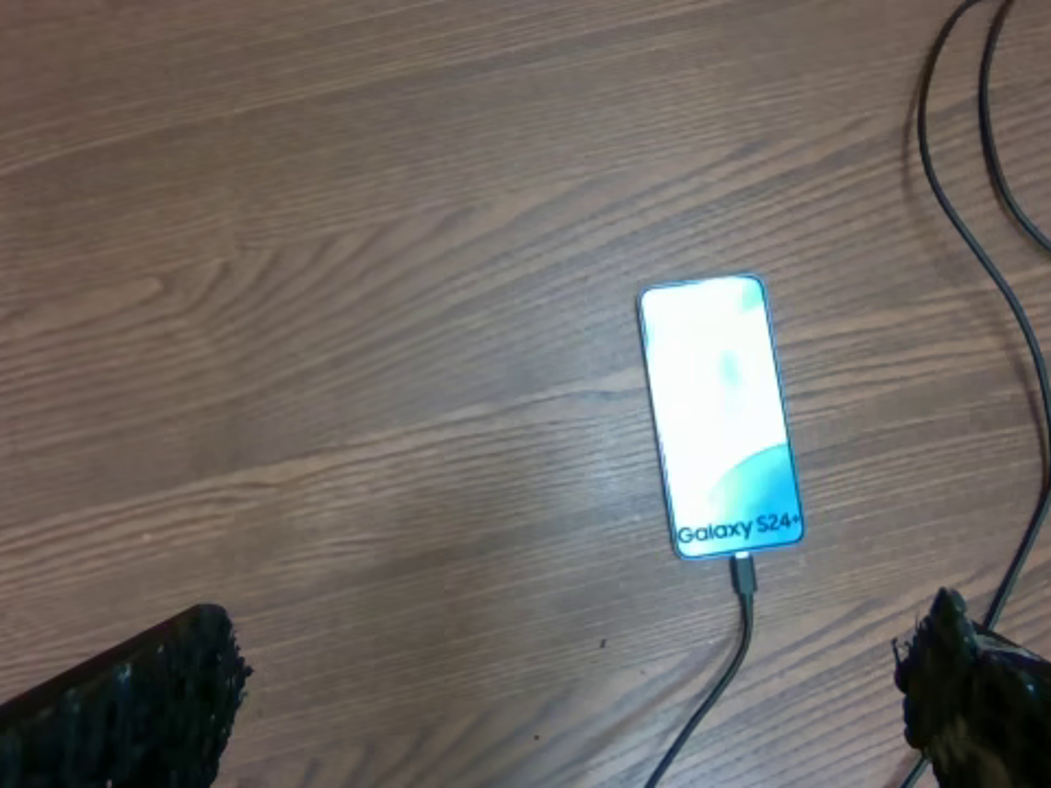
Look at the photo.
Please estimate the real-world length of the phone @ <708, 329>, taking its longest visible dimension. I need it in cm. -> 15.7
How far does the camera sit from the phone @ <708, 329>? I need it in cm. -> 41.3
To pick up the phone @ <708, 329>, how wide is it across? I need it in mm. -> 75
